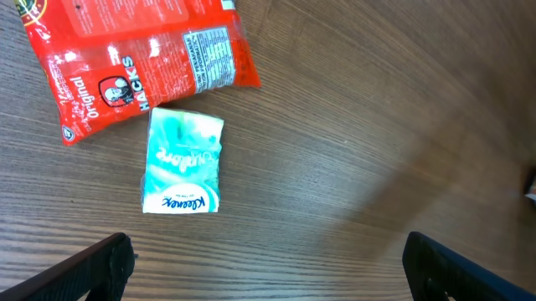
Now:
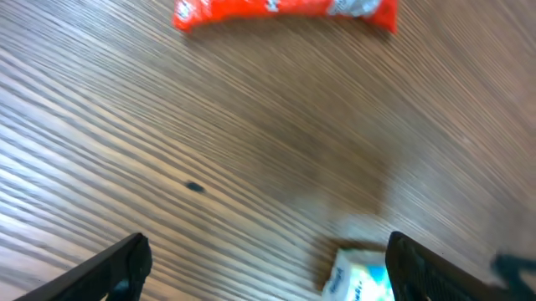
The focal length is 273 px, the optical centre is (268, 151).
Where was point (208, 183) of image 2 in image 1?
[139, 249]
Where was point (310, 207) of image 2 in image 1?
[234, 236]
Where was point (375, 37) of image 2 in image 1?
[248, 89]
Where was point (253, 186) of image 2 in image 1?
[179, 237]
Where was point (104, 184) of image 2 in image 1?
hidden
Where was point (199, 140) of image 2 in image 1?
[120, 219]
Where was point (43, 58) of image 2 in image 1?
out of view
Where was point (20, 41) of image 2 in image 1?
out of view
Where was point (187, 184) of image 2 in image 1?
hidden
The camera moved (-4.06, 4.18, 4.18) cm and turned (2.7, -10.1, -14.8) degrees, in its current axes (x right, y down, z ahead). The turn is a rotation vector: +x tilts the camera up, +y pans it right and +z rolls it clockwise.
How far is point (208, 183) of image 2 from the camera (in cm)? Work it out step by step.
In image 1: (139, 249)
Lens distortion: small
With the camera's turn undone = (139, 249) rotated by (-2.7, 10.1, 14.8) degrees = (171, 228)
Disparity in y = 228 − 183 = 45 px
Pixels from centre = 228 − 151 = 77 px
Depth = (focal length × move down − pixels from centre × move ahead) / disparity = (273 × 4.18 − 77 × 4.18) / 45 = (1141.14 − 321.86) / 45 = 819.28 / 45 = 18.2 cm
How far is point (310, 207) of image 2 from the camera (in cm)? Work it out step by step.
In image 1: (234, 236)
Lens distortion: small
With the camera's turn undone = (234, 236) rotated by (-2.7, 10.1, 14.8) degrees = (259, 244)
Disparity in x = 259 − 310 = -51 px
Pixels from centre = 259 − 268 = -9 px
Depth = (focal length × move right − pixels from centre × move ahead) / disparity = (273 × (-4.06) − (-9) × 4.18) / (-51) = (-1108.38 − (-37.62)) / (-51) = -1070.76 / (-51) = 21.0 cm
